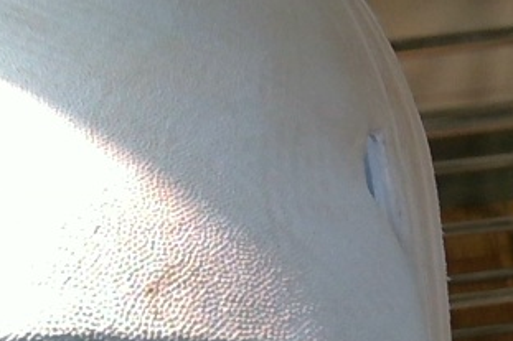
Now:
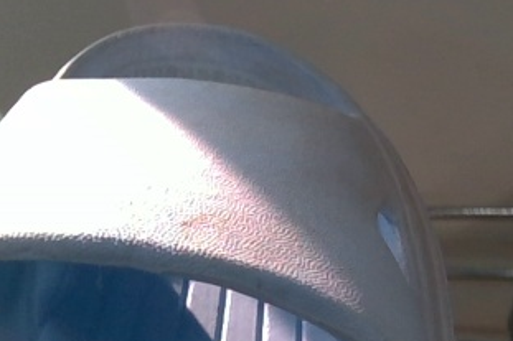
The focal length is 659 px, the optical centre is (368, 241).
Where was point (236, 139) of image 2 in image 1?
moved
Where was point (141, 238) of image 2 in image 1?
moved
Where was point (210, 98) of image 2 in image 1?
moved
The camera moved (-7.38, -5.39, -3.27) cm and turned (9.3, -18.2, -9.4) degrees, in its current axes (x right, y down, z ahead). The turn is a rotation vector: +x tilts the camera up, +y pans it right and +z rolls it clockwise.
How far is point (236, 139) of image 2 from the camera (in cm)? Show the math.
Same point in image 1: it moved, so can't triangulate
Depth by eye ≈ 10.0 cm
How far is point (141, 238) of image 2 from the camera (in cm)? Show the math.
Same point in image 1: it moved, so can't triangulate
Depth by eye ≈ 7.6 cm
